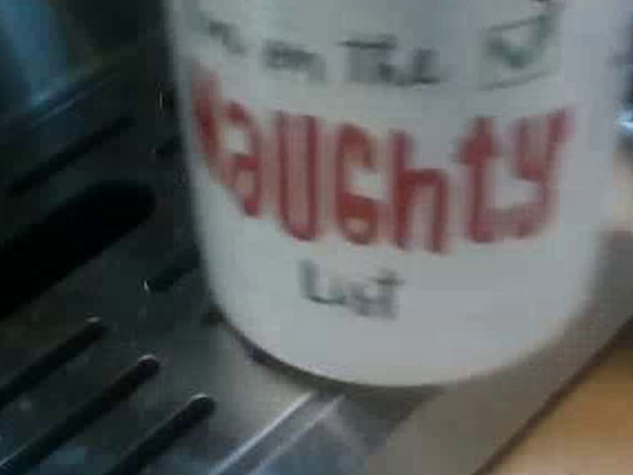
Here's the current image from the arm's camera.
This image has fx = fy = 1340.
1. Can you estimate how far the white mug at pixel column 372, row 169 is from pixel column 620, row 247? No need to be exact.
Around 10 centimetres.
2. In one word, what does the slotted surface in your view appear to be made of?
metal
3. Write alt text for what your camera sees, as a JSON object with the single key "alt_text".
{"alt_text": "A blurry close-up of a white mug with 'Naughty List' lettering standing on a slotted metal tray"}
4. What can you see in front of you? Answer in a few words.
white mug, slotted metal tray, wooden surface
